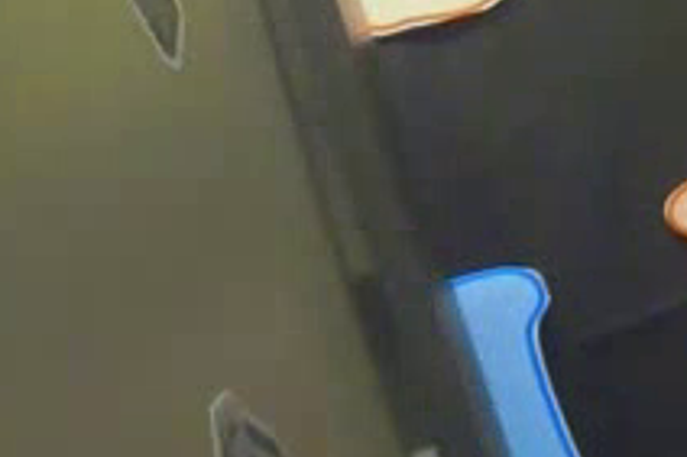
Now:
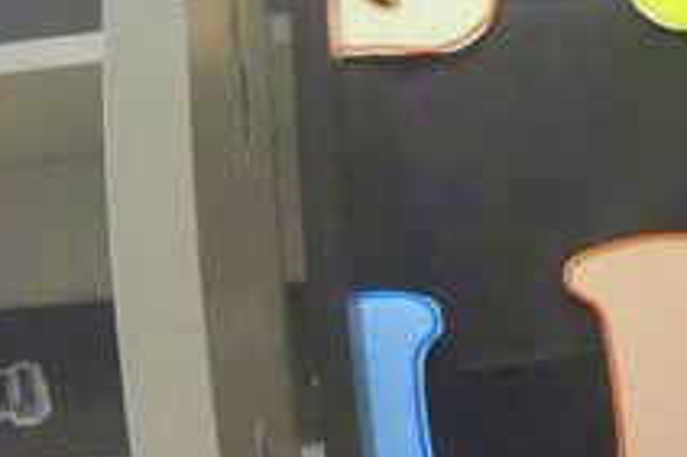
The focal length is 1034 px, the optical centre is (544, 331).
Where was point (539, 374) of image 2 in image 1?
[664, 325]
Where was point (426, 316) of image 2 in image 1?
[529, 288]
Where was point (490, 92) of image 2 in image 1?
[538, 43]
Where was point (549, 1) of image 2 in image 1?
out of view
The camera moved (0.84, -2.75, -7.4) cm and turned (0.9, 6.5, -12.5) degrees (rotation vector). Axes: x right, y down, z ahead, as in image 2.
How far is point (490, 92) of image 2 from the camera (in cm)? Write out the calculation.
Same point in image 1: (538, 43)
Lens distortion: too large to triangulate
Depth by eye: about 97.9 cm
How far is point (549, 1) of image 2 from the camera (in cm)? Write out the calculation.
Same point in image 1: out of view, so can't triangulate
Depth by eye: about 99.9 cm
